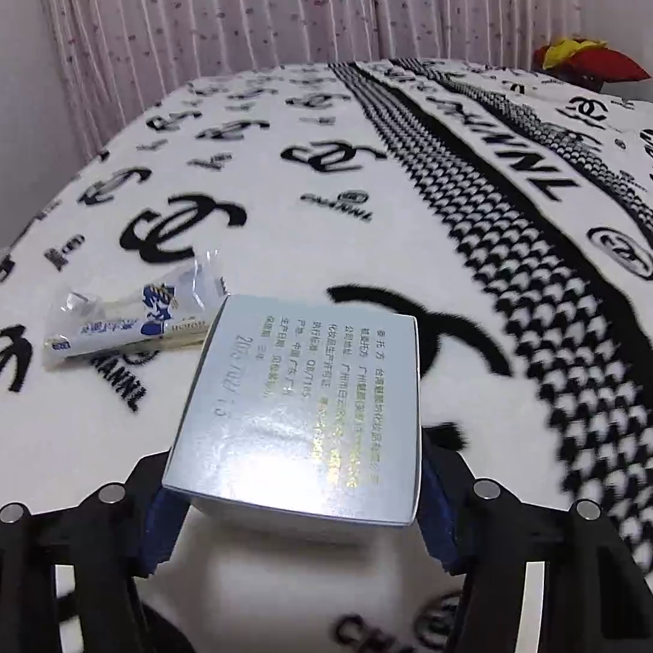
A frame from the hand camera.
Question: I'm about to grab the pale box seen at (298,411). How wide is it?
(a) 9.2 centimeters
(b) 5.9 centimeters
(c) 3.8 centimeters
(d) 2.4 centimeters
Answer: b

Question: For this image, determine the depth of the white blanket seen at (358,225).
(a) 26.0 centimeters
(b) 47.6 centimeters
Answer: a

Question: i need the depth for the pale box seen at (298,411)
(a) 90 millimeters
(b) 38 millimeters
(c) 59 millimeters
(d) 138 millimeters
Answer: a

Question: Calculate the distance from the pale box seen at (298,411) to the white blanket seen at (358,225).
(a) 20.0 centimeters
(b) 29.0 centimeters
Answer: a

